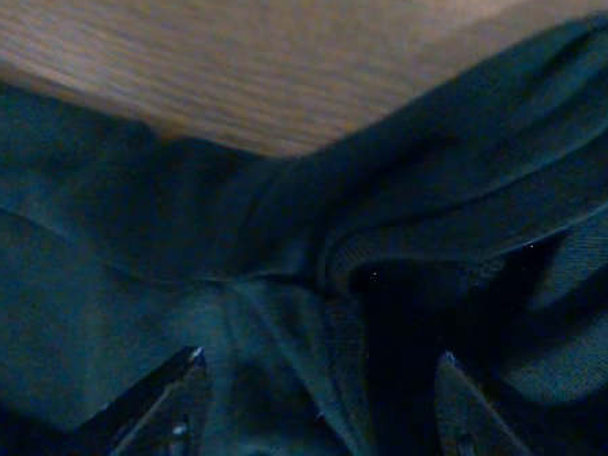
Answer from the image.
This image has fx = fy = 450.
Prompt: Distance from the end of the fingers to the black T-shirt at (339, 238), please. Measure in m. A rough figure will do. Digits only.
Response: 0.04

